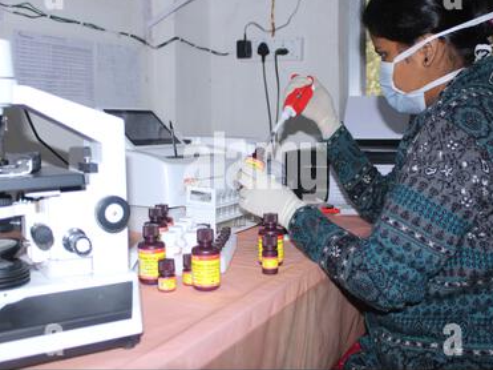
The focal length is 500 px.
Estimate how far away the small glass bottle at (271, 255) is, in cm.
98.4
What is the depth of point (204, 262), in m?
0.869
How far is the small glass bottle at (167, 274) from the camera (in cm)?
87.8
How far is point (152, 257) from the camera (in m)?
0.905
